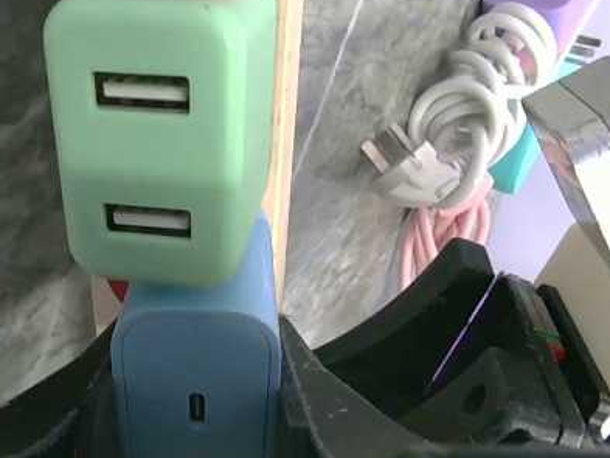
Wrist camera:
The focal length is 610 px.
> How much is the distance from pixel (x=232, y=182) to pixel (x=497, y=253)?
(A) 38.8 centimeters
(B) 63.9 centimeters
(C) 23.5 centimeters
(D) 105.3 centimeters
(B)
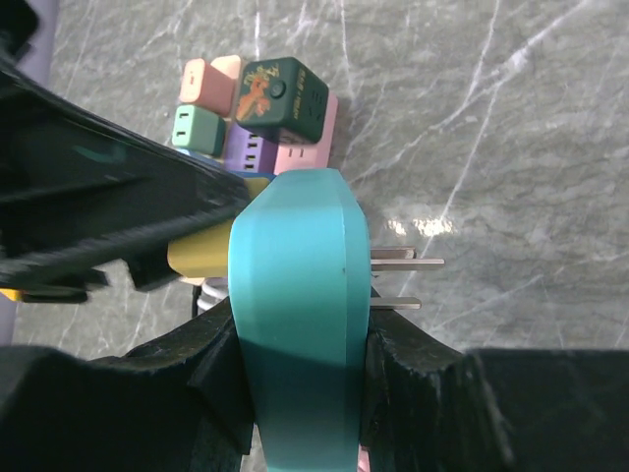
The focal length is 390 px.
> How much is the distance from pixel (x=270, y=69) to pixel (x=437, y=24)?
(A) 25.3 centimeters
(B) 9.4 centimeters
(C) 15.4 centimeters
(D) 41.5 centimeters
(C)
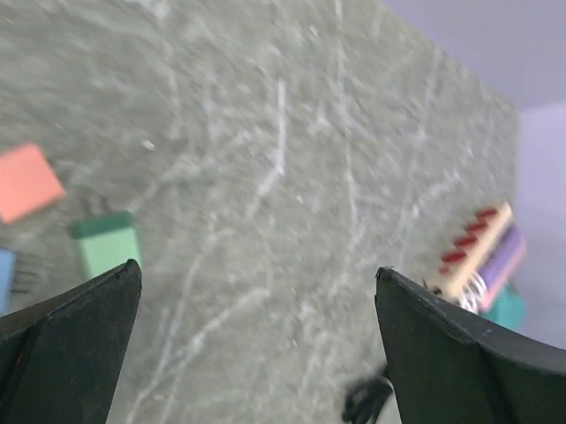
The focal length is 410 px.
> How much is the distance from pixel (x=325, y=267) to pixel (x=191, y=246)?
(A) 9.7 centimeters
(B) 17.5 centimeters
(B)
